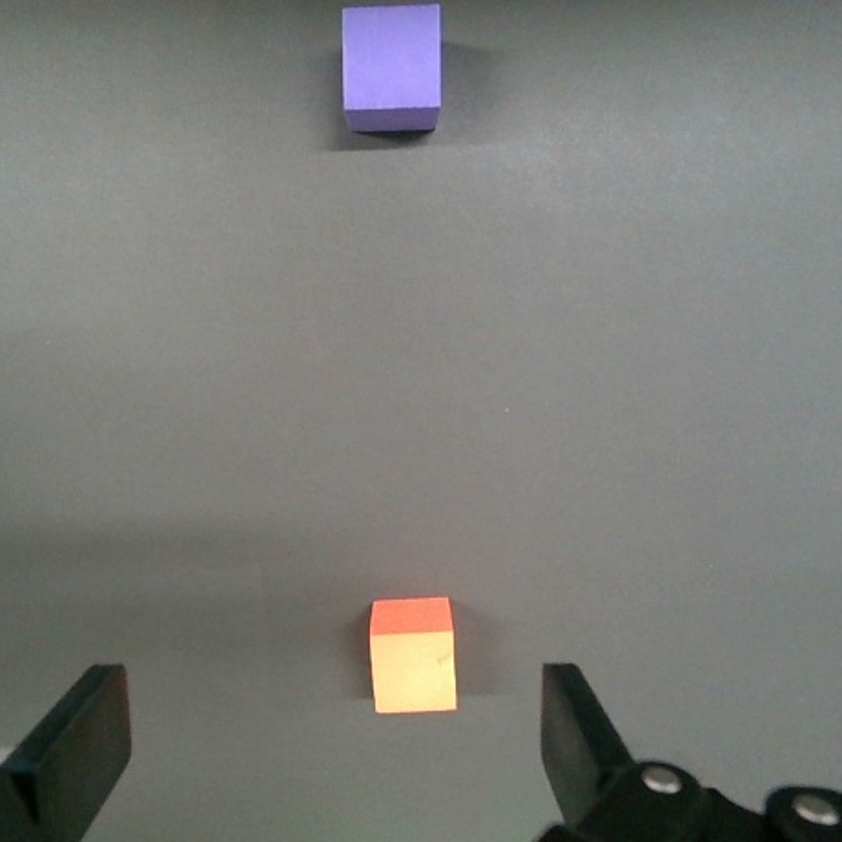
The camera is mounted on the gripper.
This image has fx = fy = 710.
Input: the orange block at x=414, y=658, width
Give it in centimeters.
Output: 6.2 cm.
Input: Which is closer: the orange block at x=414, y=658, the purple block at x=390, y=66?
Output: The purple block.
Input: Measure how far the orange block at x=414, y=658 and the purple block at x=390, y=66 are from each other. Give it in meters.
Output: 0.402 m.
